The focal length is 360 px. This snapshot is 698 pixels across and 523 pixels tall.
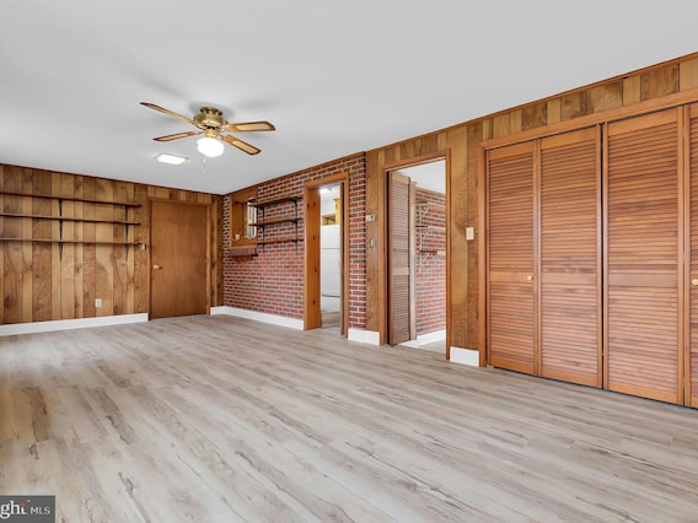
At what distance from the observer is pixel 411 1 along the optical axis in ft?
6.36

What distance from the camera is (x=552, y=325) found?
2965 millimetres

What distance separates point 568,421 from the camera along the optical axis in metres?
2.17

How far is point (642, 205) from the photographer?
253 cm

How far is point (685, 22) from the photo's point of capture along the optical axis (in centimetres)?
201

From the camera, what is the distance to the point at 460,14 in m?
2.02

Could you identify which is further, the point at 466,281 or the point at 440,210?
the point at 440,210

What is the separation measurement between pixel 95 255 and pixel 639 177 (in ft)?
23.3

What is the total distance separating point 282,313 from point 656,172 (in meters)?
4.96

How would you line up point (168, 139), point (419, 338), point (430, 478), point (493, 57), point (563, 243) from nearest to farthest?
point (430, 478) < point (493, 57) < point (563, 243) < point (168, 139) < point (419, 338)

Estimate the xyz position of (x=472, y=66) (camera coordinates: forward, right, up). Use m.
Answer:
(2.55, 0.89, 1.40)

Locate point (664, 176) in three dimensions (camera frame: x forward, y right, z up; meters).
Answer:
(2.44, 2.21, 0.60)

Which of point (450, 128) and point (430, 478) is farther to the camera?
point (450, 128)

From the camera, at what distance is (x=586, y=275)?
110 inches

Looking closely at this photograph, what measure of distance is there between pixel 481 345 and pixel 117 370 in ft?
11.2

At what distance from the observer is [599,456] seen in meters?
1.78

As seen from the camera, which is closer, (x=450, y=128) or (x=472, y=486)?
(x=472, y=486)

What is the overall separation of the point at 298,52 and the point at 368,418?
244 cm

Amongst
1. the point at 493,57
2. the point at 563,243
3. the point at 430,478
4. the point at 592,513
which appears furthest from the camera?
the point at 563,243

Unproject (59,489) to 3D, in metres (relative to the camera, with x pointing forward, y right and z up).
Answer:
(1.61, -1.25, -0.99)

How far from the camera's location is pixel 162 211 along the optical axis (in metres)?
6.71

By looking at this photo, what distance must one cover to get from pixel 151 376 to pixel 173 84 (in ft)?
7.97

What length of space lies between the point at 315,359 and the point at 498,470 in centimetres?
233
